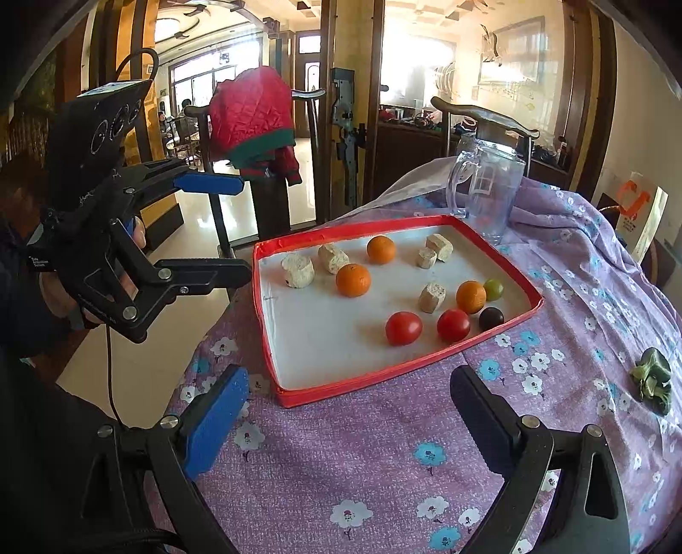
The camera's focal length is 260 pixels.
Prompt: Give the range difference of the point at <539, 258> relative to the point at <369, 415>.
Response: 0.176 meters behind.

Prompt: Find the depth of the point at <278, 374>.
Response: Its depth is about 0.212 meters.

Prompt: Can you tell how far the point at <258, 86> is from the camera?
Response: The point at <258, 86> sits about 0.550 meters away.

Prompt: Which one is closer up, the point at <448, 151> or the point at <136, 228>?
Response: The point at <136, 228> is closer.

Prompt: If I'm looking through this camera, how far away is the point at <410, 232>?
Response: Approximately 0.372 meters.

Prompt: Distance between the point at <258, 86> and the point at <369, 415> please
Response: It comes to 0.828 meters.

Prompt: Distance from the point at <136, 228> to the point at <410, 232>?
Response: Just about 0.341 meters.

